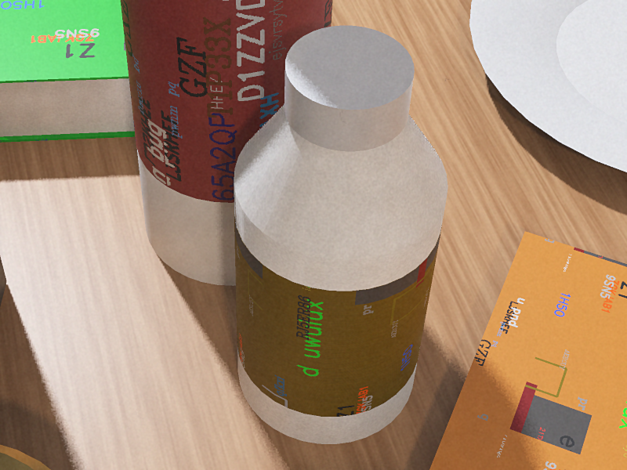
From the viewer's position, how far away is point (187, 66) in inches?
12.13

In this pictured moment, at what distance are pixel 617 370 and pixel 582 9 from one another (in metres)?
0.191

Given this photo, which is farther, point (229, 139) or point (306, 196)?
point (229, 139)

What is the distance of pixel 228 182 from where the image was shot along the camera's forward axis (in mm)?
340

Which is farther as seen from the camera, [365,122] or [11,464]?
[11,464]

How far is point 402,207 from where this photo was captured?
10.84 inches

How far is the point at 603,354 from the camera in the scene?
13.59 inches

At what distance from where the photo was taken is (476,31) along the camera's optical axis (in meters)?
0.446

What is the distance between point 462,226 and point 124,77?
12.9cm

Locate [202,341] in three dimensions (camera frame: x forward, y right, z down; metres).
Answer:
(0.361, -0.035, 0.034)

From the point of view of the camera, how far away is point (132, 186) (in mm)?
404

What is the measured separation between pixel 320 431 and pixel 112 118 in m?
0.150

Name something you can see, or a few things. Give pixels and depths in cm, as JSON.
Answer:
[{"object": "bottle", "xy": [336, 240], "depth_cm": 27.3}]

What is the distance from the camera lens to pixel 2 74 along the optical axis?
1.304 feet

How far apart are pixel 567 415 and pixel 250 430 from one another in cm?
9.3

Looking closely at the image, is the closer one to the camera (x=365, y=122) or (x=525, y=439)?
(x=365, y=122)

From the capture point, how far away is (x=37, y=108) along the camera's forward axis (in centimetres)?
40.9

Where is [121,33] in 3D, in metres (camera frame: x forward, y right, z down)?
(0.415, -0.070, -0.073)
